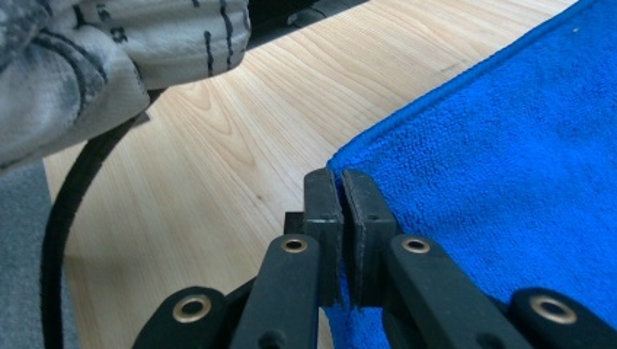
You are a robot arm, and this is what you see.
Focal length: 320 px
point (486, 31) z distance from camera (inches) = 12.1
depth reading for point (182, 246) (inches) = 7.4
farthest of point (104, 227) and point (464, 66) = point (464, 66)
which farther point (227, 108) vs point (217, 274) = point (227, 108)
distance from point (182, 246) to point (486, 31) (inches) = 13.1
